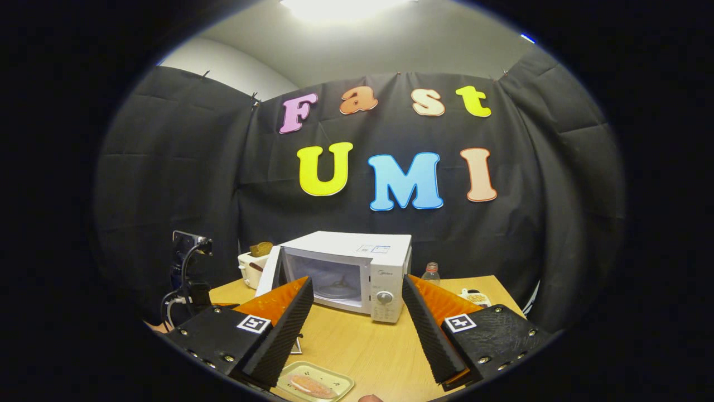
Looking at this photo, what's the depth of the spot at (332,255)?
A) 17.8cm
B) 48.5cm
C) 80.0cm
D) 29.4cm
B
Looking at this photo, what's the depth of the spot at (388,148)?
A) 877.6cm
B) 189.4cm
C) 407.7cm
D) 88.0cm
D
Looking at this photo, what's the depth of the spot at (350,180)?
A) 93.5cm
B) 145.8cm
A
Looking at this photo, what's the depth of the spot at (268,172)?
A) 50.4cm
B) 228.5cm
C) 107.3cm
C
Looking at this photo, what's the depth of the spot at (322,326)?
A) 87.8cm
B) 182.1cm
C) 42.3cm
C
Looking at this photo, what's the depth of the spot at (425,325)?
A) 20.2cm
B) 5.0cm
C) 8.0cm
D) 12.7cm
C
